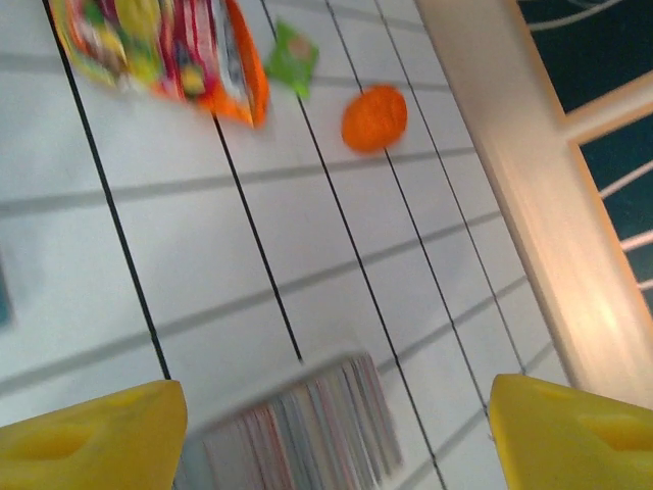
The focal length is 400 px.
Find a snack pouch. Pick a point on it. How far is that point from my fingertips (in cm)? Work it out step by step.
Where the fingertips would meet: pixel (335, 398), depth ≈ 9.3 cm
Snack pouch: pixel (182, 50), depth ≈ 29.2 cm
Ahead = object depth - fingertip depth = 29.2 - 9.3 = 19.9 cm
Right of the fingertips ≈ -10.7 cm
Down from the fingertips ≈ -17.9 cm
Distance = sqrt(ahead^2 + right^2 + down^2) = sqrt(19.9^2 + (-10.7)^2 + (-17.9)^2) = 28.8 cm
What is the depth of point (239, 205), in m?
0.331
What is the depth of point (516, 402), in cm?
7.9
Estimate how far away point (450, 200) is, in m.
0.513
